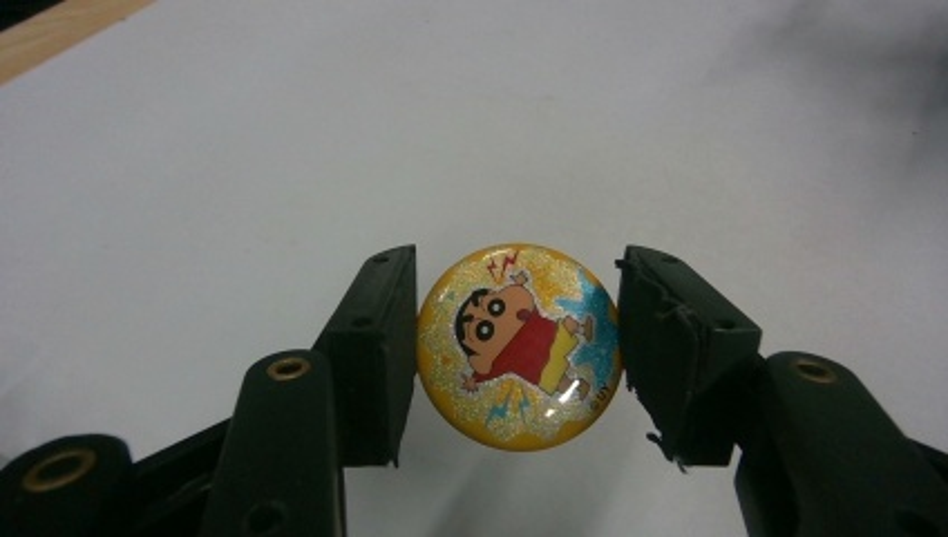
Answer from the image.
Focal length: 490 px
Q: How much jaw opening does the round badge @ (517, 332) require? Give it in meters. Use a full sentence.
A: The real width of the round badge @ (517, 332) is roughly 0.04 m.
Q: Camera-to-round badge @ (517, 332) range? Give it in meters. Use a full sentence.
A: In camera coordinates, the round badge @ (517, 332) has a depth of 0.09 m.
